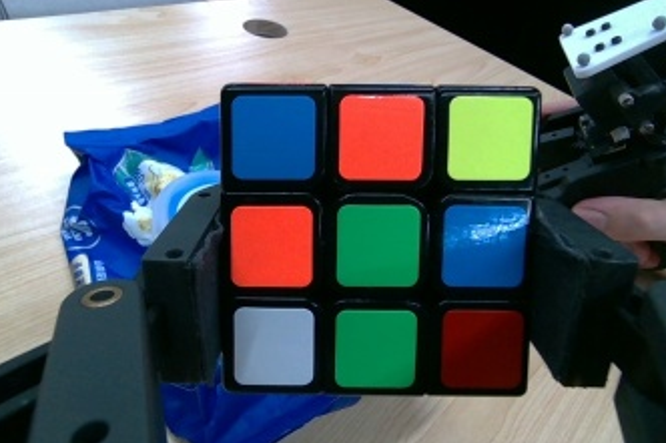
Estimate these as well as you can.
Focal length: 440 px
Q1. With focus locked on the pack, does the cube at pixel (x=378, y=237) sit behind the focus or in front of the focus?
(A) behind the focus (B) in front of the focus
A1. (B) in front of the focus

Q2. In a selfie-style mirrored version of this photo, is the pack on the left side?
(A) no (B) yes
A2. (A) no

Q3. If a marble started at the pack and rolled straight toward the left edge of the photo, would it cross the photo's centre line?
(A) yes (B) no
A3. (B) no

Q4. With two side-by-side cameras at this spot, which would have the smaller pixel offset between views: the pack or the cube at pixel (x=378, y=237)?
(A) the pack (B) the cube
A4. (A) the pack

